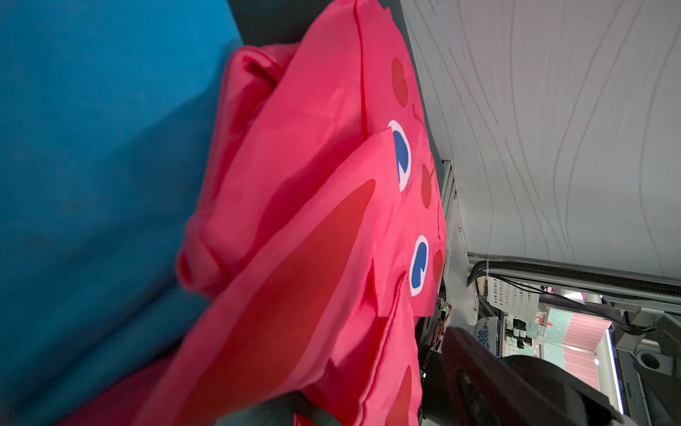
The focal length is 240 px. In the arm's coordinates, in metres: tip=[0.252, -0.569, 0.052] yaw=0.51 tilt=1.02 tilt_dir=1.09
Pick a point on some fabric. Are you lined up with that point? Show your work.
Fabric: at (341, 216)
Going straight down, the gripper lands at: (322, 336)
Error right in the picture: about 0.007 m
Error up in the picture: about 0.048 m
Picture right, in the arm's axes = (cos(yaw), sin(yaw)) = (cos(0.51), sin(0.51)) = (0.873, 0.488)
Picture up, in the arm's axes = (-sin(yaw), cos(yaw)) = (-0.488, 0.873)
Move = error right * picture right + error up * picture up = 0.007 * (0.873, 0.488) + 0.048 * (-0.488, 0.873) = (-0.017, 0.045) m
Target = tip + move = (0.252, -0.569) + (-0.017, 0.045) = (0.235, -0.524) m
Distance to move = sqrt((-0.017)^2 + 0.045^2) = 0.048 m
Lined up (within 0.02 m)? 0.048 >= 0.02, so no
